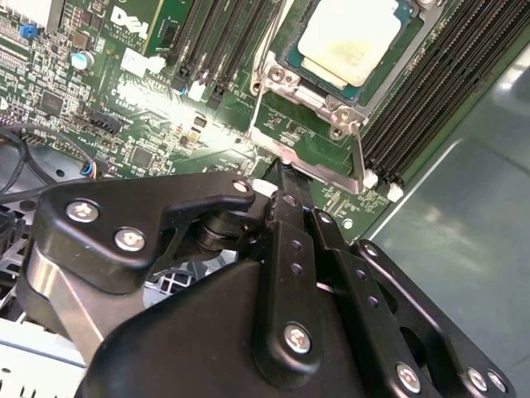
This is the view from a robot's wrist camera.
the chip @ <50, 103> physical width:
0.012 m.
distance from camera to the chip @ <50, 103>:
0.191 m.
